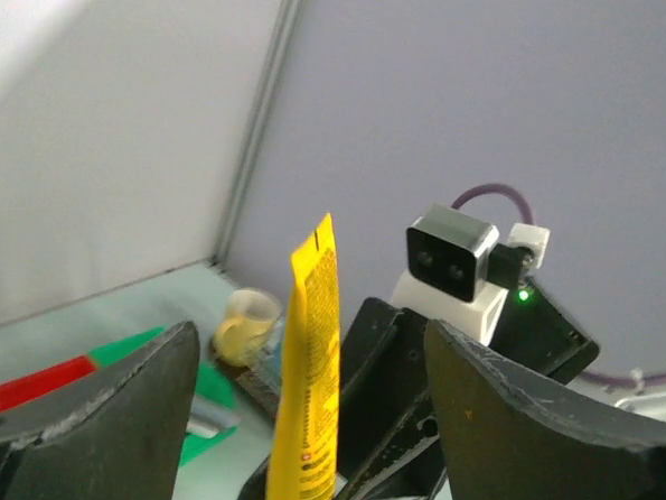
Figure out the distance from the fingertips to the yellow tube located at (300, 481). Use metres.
0.073 meters
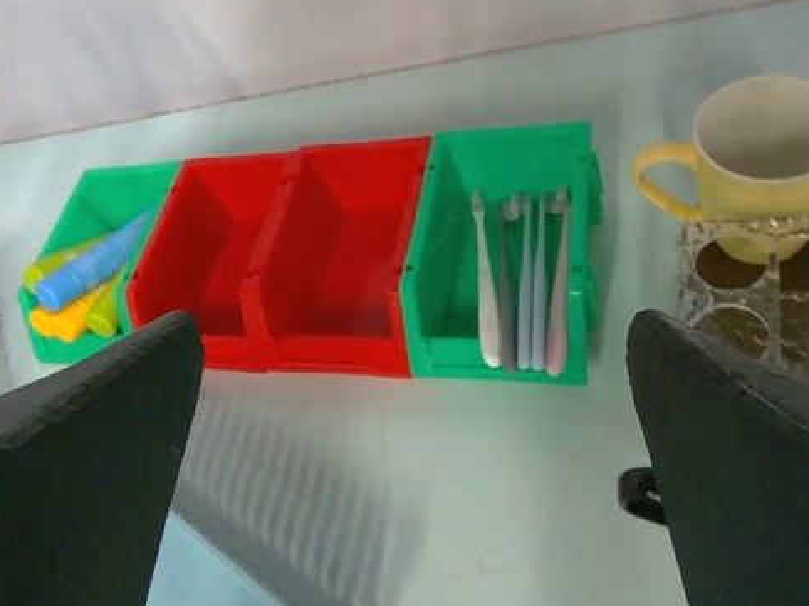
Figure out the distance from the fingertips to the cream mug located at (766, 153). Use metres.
0.378 meters
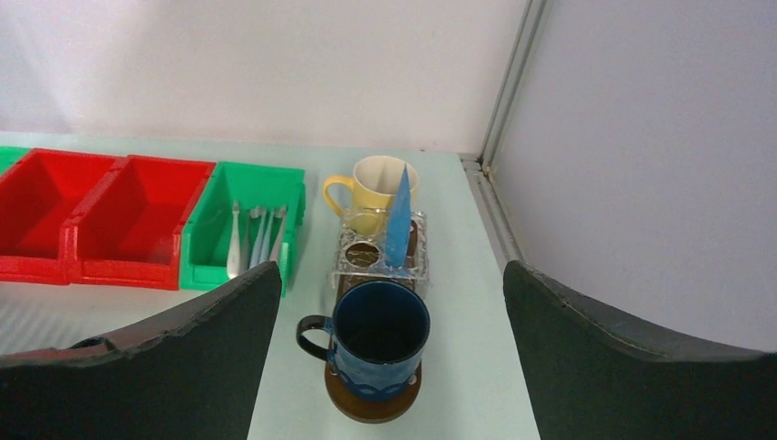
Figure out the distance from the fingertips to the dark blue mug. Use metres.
0.266 meters
